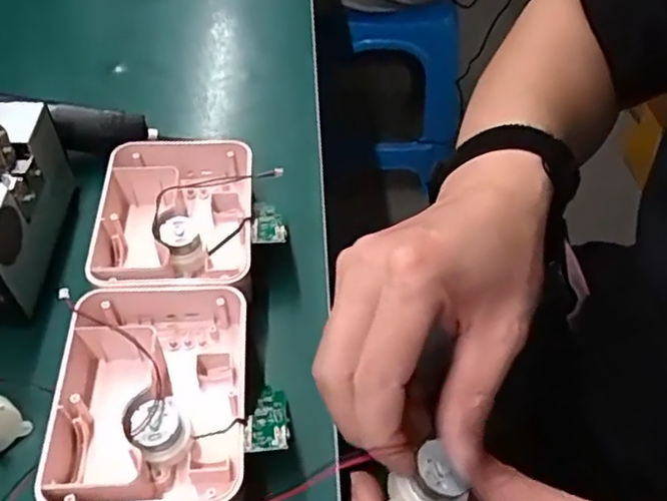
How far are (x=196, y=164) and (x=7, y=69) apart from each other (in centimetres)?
78.7

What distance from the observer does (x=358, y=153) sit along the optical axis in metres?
1.669

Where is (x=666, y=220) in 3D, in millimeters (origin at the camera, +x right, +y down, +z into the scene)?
(175, -16, 326)

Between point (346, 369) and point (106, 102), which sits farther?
point (106, 102)

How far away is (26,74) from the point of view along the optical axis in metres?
1.084

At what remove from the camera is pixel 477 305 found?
25.5 centimetres

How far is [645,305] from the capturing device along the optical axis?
321 millimetres

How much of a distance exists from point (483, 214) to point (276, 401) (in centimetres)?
16.6

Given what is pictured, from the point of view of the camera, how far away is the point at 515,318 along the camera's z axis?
254 mm

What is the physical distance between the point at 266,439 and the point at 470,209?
155mm

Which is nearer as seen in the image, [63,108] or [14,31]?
[63,108]

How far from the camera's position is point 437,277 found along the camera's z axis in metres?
0.238

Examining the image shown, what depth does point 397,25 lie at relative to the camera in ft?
3.697

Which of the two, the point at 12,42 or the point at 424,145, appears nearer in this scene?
the point at 12,42

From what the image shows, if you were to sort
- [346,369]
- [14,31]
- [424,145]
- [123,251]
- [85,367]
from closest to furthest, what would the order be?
[346,369]
[85,367]
[123,251]
[14,31]
[424,145]

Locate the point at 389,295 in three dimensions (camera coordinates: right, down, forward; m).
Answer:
(0.021, 0.017, 0.236)

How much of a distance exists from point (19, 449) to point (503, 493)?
0.264m

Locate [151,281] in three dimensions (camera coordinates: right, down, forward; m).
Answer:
(-0.108, 0.018, 0.370)

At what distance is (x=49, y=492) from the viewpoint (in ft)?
0.971

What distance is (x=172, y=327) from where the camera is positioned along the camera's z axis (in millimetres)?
393

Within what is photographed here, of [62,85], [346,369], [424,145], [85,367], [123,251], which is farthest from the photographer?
[424,145]

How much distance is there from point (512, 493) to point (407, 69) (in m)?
1.461

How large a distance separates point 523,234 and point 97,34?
43.11 inches
